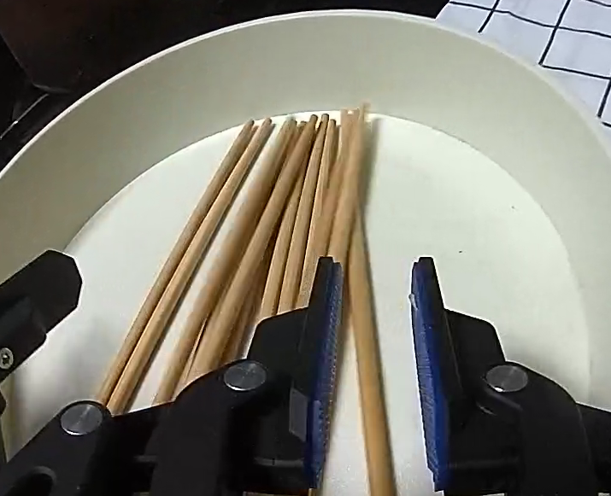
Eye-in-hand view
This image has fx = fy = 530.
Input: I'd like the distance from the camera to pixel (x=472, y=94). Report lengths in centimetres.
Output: 20.6
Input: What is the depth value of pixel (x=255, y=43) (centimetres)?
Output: 25.3
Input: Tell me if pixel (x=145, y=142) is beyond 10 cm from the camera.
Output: Yes
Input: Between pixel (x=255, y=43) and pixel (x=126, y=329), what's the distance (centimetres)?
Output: 15.5
